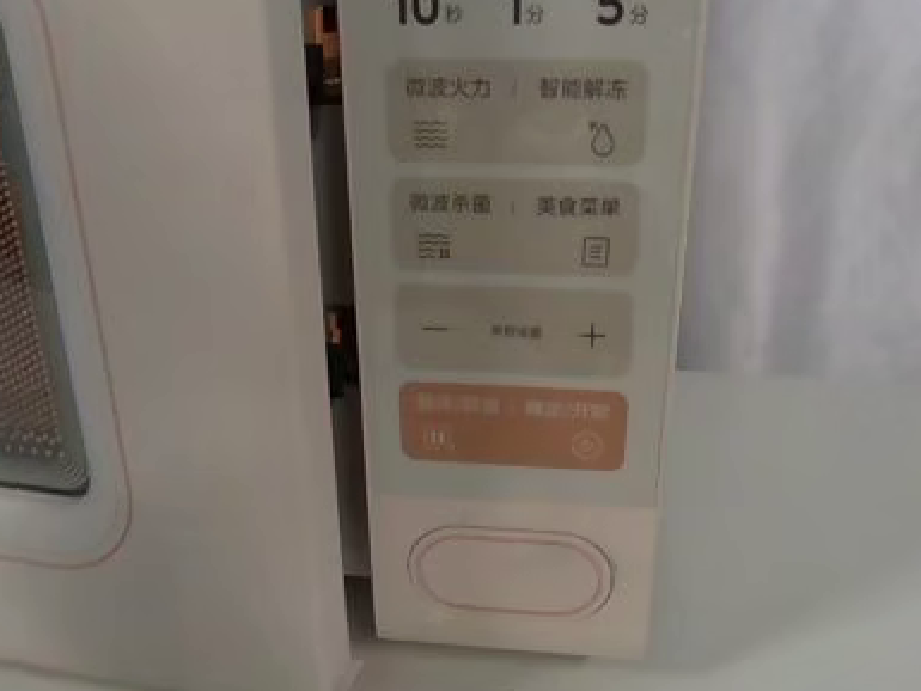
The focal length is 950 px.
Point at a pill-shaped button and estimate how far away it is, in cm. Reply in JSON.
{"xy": [513, 575], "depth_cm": 26.4}
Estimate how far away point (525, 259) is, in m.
0.224
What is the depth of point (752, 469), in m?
0.399
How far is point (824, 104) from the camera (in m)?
0.495
